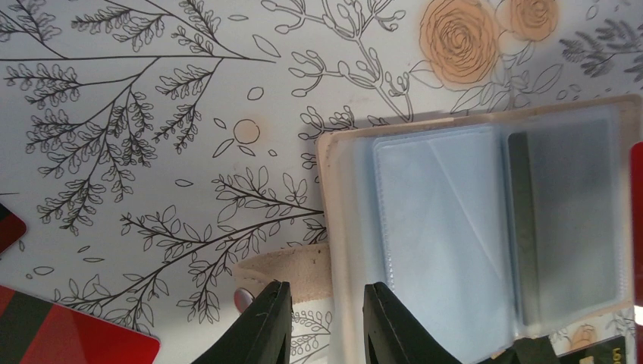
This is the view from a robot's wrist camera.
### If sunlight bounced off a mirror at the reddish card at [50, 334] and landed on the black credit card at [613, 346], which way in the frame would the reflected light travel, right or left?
Right

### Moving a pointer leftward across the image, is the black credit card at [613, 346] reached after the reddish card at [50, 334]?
No

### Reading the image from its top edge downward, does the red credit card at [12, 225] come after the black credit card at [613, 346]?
No

